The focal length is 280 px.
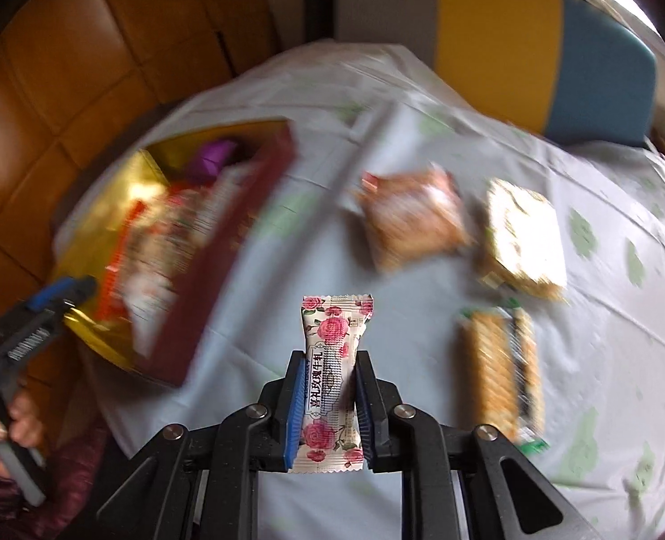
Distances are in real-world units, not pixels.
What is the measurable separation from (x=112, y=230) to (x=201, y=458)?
39.2 centimetres

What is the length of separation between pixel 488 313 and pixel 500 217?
80mm

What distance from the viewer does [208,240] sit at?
0.172 meters

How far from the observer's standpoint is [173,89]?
2.515 feet

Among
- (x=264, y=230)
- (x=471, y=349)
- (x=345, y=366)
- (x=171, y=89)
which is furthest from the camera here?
(x=171, y=89)

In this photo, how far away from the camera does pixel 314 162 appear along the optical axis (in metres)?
0.281

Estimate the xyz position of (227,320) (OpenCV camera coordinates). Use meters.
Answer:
(-0.082, 0.039, 0.202)

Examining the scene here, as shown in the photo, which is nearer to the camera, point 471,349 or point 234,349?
point 471,349

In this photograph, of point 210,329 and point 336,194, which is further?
point 336,194

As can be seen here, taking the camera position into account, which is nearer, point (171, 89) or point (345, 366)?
point (345, 366)

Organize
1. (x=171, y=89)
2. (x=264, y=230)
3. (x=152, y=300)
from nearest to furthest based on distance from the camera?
(x=152, y=300)
(x=264, y=230)
(x=171, y=89)

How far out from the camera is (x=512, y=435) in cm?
11.5

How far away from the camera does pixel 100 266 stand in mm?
272

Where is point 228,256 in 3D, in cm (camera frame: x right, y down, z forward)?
(-7.9, -1.1, 20.1)

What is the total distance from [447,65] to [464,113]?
1.750 feet

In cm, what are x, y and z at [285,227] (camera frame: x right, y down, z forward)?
(-4.1, -3.8, 23.9)

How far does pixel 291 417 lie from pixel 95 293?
329 millimetres

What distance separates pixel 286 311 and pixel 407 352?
87mm

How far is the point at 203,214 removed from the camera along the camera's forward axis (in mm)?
229

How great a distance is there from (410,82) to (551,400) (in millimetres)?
537

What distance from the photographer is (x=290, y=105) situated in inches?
15.07

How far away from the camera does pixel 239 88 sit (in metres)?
0.494

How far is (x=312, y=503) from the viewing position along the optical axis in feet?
0.401
